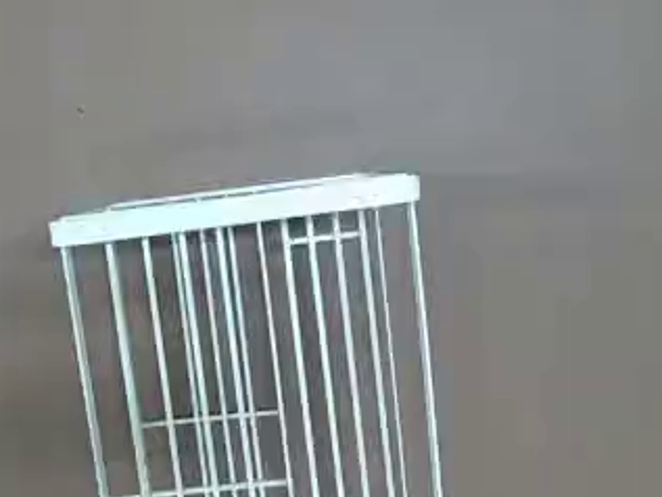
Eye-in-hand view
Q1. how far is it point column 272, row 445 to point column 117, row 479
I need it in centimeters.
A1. 11 centimeters

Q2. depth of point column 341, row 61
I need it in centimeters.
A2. 55 centimeters

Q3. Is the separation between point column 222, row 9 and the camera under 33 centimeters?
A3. No

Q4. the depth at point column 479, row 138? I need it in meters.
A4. 0.57 meters

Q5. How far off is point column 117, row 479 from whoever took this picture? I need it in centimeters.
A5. 57 centimeters

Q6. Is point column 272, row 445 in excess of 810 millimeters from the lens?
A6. No

